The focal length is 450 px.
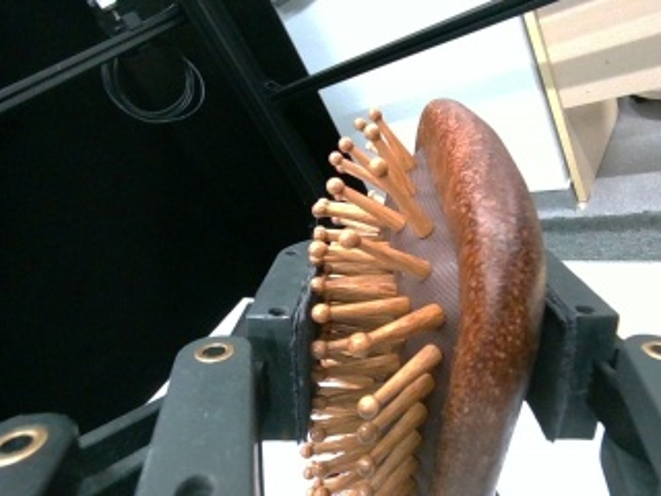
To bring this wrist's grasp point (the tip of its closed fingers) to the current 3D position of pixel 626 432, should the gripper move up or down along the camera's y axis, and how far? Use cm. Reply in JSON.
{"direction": "down", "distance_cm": 2.2}

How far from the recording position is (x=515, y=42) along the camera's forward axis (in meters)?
1.130

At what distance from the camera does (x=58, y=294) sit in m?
1.182

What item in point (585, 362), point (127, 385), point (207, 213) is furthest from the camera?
point (207, 213)

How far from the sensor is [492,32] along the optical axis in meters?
1.147

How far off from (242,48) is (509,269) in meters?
1.405

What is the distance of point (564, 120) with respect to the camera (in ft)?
3.986

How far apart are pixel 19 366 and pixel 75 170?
0.493m

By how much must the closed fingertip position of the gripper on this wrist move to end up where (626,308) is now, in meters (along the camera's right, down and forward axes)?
(0.190, 0.037, 0.187)

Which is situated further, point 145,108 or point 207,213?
point 207,213

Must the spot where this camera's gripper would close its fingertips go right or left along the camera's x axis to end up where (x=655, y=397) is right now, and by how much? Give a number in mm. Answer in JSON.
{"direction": "right", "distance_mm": 26}

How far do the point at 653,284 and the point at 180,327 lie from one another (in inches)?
51.00

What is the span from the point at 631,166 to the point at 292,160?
1.083m

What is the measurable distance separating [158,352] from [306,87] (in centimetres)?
86.9

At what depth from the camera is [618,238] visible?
3.814 ft

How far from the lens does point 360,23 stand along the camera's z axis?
4.342 ft

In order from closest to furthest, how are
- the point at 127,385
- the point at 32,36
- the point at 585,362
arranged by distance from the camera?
the point at 585,362
the point at 32,36
the point at 127,385

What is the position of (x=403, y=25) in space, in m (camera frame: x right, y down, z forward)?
(0.208, -0.626, 1.246)

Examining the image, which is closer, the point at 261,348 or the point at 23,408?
the point at 261,348

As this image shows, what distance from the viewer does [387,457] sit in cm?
8.5

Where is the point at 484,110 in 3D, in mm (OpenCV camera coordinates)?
(460, -410, 1299)

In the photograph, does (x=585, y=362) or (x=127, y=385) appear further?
(x=127, y=385)

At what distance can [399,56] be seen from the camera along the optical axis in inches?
40.36

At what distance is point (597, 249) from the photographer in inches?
46.23

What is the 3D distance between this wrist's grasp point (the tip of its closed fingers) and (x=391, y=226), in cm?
1.6

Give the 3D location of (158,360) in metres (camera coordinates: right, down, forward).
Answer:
(-0.494, 0.326, 1.344)

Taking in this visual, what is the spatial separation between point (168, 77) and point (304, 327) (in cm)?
143.7
